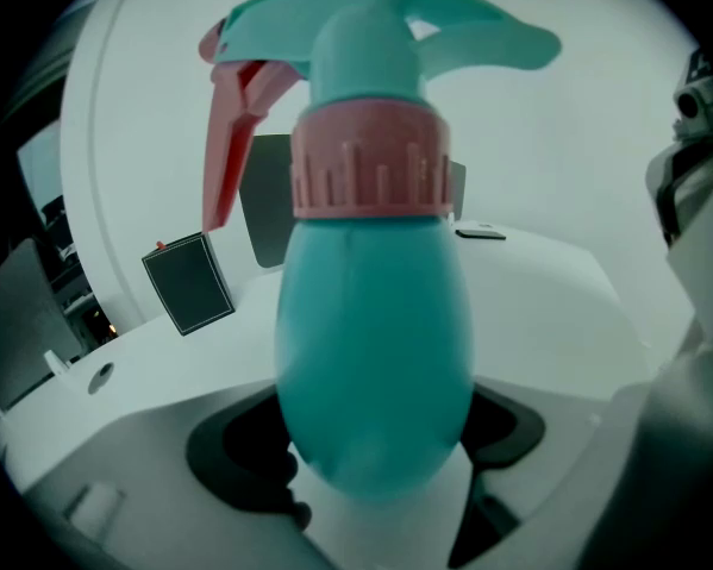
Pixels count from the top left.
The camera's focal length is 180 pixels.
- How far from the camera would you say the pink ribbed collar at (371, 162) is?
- 4 centimetres.
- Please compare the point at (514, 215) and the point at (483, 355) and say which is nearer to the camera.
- The point at (483, 355).
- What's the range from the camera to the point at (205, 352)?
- 17 centimetres.
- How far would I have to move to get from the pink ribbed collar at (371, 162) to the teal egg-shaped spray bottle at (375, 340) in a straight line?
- 5 centimetres.
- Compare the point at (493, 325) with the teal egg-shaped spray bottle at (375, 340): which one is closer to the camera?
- The teal egg-shaped spray bottle at (375, 340).
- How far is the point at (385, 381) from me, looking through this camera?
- 5 centimetres.
